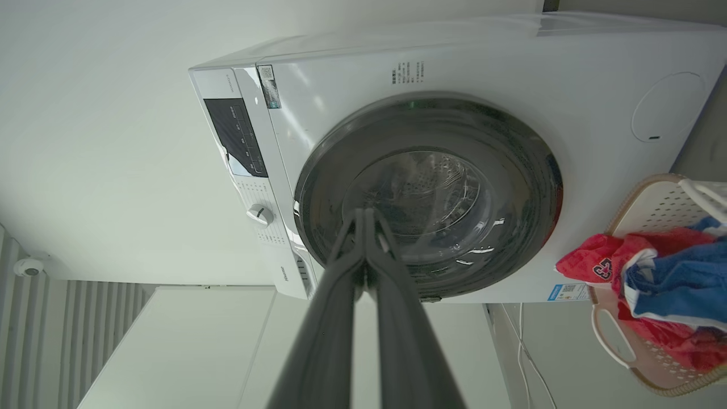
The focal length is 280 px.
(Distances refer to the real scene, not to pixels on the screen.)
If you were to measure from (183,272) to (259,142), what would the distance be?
1666mm

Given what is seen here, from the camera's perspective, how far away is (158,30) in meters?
0.927

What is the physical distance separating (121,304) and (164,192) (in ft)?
3.773

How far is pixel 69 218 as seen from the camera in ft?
5.030

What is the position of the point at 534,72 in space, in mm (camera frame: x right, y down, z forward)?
(250, -186, 398)

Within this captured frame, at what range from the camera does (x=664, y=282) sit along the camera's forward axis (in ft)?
1.275

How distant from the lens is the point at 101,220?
1.521 metres

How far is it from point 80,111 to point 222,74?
1.186m

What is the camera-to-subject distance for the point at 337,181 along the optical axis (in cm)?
49.6

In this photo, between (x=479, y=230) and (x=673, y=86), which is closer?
(x=673, y=86)

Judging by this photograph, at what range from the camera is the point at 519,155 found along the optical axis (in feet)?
1.418

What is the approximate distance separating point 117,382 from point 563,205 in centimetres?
195.1

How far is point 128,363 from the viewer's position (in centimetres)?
139.7

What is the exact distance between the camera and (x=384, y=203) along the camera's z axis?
581 mm

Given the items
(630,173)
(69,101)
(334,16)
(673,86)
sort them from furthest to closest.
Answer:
(69,101) → (334,16) → (630,173) → (673,86)

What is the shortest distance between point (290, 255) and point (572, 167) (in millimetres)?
598

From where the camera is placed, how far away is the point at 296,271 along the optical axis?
0.703 metres

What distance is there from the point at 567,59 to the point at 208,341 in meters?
1.797

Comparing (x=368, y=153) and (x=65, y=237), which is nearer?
(x=368, y=153)

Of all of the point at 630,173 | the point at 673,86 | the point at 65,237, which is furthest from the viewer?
the point at 65,237

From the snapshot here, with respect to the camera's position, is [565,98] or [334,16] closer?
[565,98]

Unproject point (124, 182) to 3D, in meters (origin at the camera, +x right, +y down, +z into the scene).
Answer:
(-1.145, -0.100, 1.342)

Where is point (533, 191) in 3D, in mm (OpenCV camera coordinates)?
(286, -19, 465)
